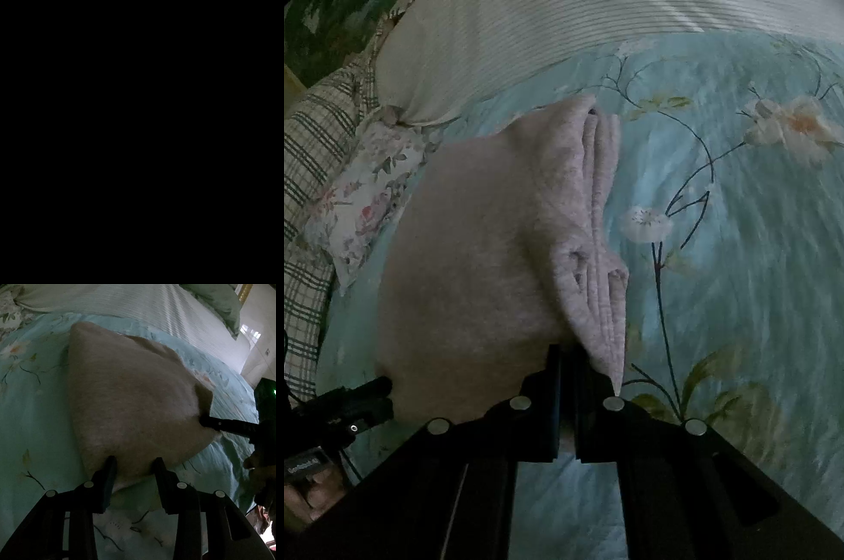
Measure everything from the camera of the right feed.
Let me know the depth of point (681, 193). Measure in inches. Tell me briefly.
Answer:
The camera sees point (681, 193) at a depth of 6.2 in.
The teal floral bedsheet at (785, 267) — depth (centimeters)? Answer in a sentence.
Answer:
Relative to the camera, the teal floral bedsheet at (785, 267) sits at a depth of 9.7 cm.
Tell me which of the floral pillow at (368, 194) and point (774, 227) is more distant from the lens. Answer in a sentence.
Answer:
Of the floral pillow at (368, 194) and point (774, 227), the more distant from the viewpoint is the floral pillow at (368, 194).
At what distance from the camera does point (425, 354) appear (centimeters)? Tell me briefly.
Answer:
From the lens, point (425, 354) is about 14.2 cm away.
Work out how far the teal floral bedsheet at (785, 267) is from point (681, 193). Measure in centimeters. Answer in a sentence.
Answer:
distance from the teal floral bedsheet at (785, 267) to point (681, 193) is roughly 8.6 cm
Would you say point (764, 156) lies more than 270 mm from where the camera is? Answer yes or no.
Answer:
No.
